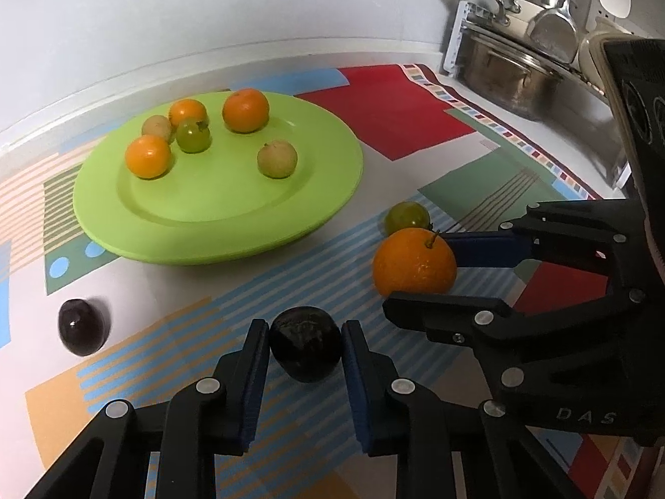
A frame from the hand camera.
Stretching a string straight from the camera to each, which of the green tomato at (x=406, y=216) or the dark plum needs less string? The dark plum.
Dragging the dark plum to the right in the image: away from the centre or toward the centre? Toward the centre.
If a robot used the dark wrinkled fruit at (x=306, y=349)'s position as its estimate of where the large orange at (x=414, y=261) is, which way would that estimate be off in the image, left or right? Left.
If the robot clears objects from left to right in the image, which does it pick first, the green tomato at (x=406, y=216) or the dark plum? The dark plum.
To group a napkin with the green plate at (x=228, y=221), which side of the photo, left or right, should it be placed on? Left.
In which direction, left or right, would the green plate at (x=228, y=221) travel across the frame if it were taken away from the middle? Left.
